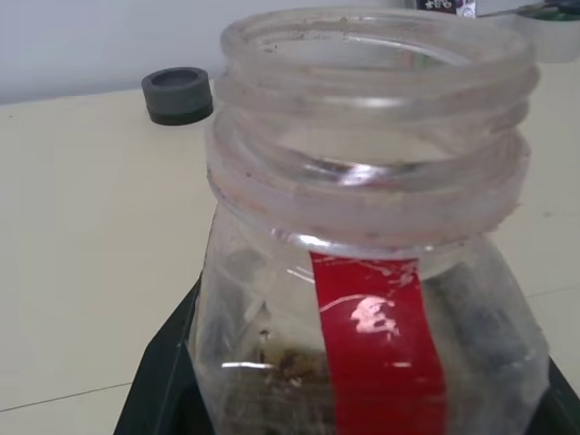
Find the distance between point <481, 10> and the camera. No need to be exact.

It's about 53 cm away.

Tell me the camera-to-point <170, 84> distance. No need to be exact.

Estimated at 42 cm.

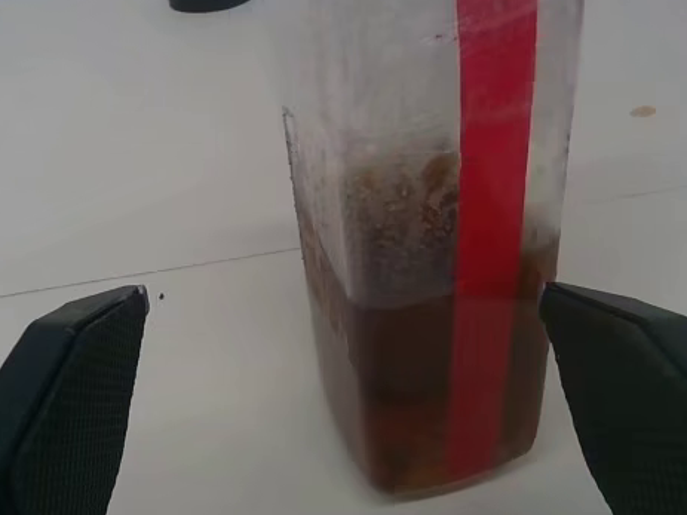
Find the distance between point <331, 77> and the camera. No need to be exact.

It's about 9 cm away.

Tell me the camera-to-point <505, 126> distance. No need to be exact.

Estimated at 10 cm.

